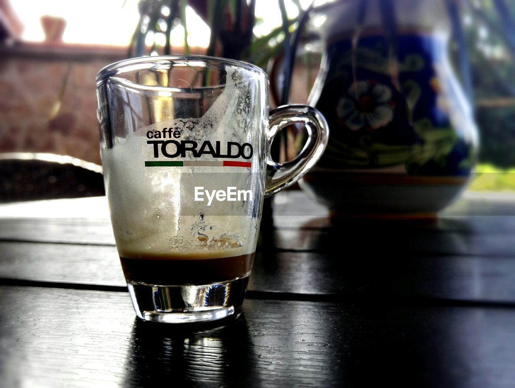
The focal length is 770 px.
Q: What is the direct line distance between the clear glass mug located at (x=191, y=177) and the caffè toraldo logo located at (x=193, y=148)?
A: Approx. 0.9 cm
Q: How far from the camera would you say the clear glass mug is?
A: Approx. 23.4 cm
Q: What's the range from the camera to the glass base?
A: Approx. 23.7 cm
Q: Depth to the caffè toraldo logo, please.
A: Approx. 23.3 cm
Q: Calculate the distance from the glass base located at (x=188, y=301) to the dark coffee layer located at (x=186, y=270).
A: Approx. 1.0 cm
